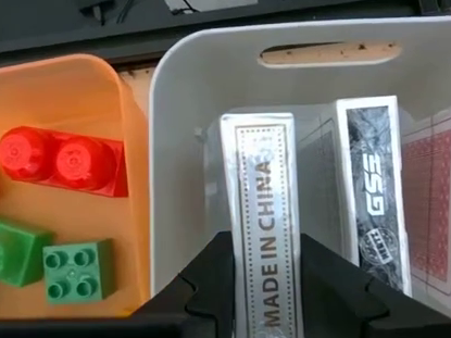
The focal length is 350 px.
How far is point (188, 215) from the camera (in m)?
0.164
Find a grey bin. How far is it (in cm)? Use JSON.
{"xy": [196, 119], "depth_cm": 17.5}
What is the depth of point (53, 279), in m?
0.189
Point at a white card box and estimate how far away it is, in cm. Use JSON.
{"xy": [260, 207], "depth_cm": 8.8}
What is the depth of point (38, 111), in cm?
19.6
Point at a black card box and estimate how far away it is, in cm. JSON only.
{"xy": [372, 196], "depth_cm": 10.7}
